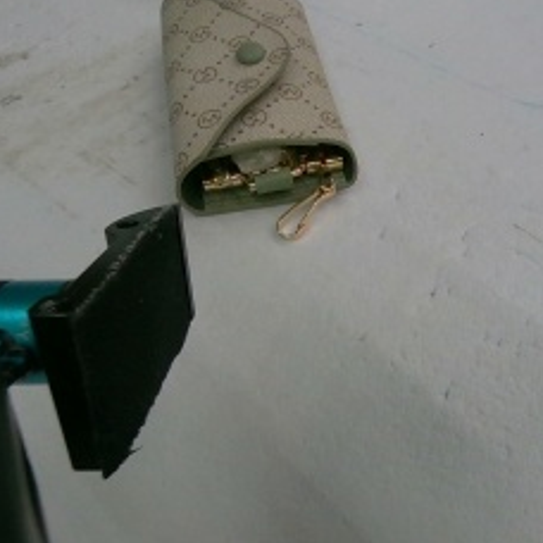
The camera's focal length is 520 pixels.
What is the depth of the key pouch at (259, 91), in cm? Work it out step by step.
Physical span ≈ 5.7 cm
Edge pixels: (167, 103), (326, 84)
Span in the image = sqrt((326 - 167)^2 + (103 - 84)^2) = 160 px
Depth = focal length * physical span / span in the image = 520 * 5.7 / 160 = 18.5 cm
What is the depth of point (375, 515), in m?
0.126
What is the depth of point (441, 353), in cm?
15.3
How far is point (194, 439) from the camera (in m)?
0.135
